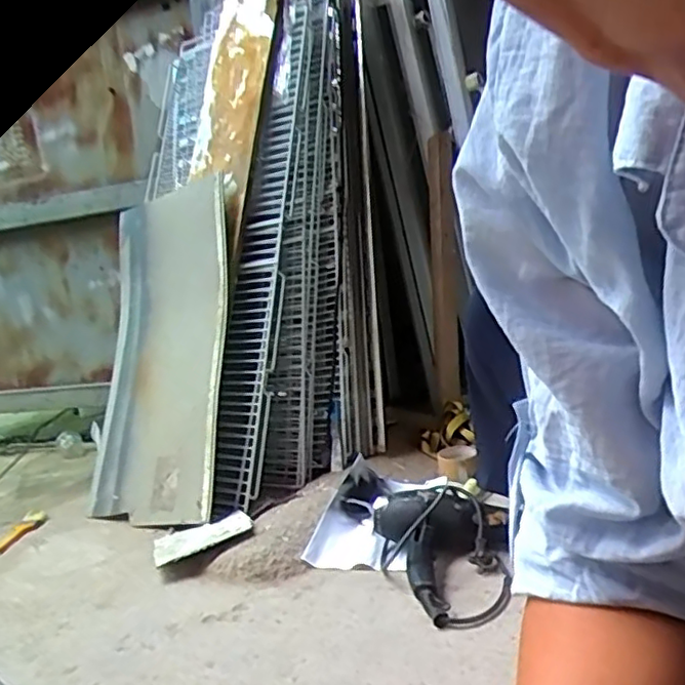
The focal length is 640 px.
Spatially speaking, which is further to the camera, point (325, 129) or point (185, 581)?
point (325, 129)

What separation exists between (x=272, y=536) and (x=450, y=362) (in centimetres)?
60.2

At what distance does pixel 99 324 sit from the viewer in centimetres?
208.6

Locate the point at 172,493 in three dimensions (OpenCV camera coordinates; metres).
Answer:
(-0.300, 0.267, 1.142)

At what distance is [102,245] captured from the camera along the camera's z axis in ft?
6.89

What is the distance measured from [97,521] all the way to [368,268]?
2.351ft

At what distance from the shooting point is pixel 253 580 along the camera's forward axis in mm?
926

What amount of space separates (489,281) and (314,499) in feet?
2.96

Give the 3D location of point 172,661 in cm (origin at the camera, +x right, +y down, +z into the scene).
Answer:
(-20.4, 38.4, 77.8)

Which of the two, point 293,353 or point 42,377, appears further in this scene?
point 42,377

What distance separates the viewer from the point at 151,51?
1.87m

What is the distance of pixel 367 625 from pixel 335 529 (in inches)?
9.29

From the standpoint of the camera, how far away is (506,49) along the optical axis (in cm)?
22.5

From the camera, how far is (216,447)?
3.724 ft

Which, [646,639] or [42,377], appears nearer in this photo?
[646,639]

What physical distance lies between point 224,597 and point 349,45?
112.1cm

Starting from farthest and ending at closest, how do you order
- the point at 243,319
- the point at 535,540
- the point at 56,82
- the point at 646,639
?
1. the point at 56,82
2. the point at 243,319
3. the point at 535,540
4. the point at 646,639

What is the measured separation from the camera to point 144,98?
1885mm

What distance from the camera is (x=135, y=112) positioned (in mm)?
1889

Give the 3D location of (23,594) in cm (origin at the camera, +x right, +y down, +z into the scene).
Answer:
(-48.7, 38.4, 98.8)

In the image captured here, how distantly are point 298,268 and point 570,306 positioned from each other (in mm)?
1057

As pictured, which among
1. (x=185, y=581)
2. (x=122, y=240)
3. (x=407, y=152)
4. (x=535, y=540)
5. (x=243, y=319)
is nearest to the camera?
(x=535, y=540)

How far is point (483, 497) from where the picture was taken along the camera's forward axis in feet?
3.64
